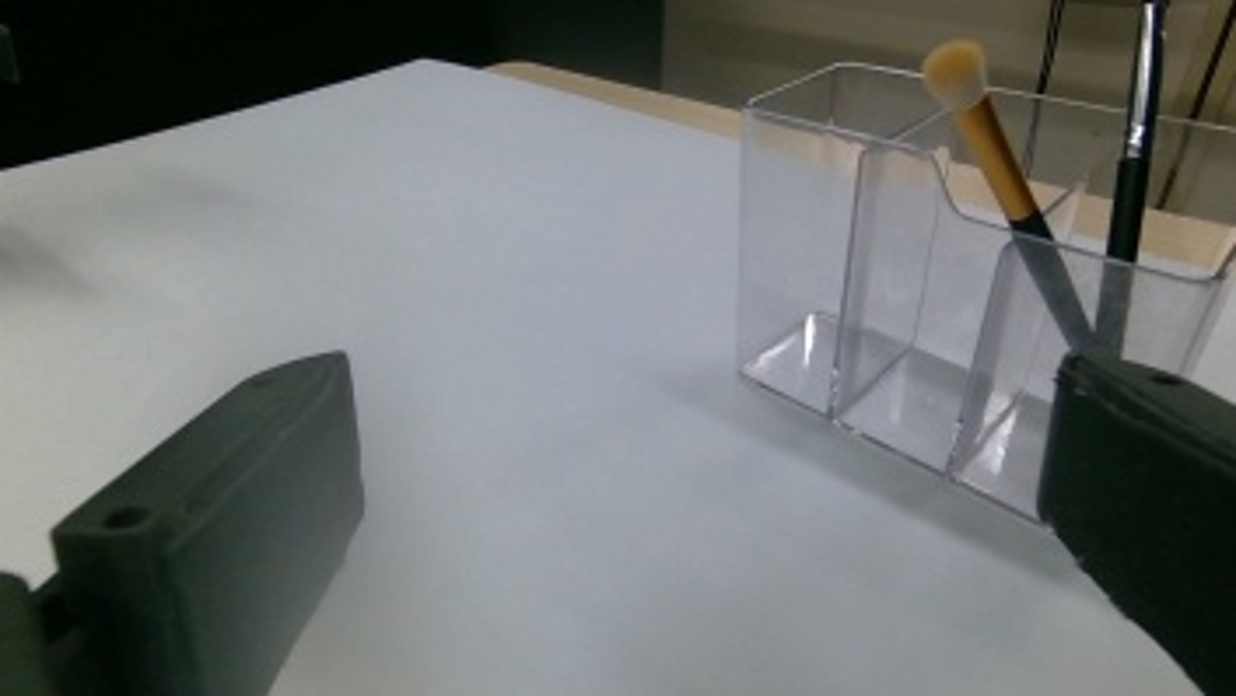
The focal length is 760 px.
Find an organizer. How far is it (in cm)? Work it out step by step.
Location: (905, 299)
Edges: (740, 255), (1202, 336)
Span in the image = √((1202 - 740)² + (336 - 255)²) = 469 px
True span ≈ 12.5 cm
Depth = focal length × true span / span in the image = 760 × 12.5 / 469 = 20.3 cm
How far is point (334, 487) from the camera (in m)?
0.07
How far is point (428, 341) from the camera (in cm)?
30.8
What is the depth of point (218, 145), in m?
0.52
